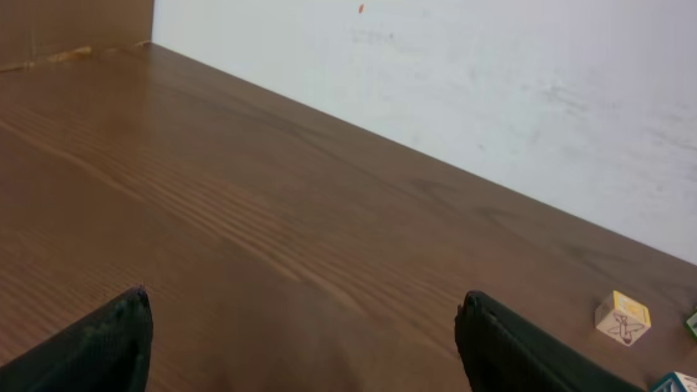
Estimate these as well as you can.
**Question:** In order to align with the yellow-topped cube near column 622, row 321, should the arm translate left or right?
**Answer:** Right.

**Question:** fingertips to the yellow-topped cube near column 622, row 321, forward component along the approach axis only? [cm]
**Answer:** Approximately 19.2 centimeters.

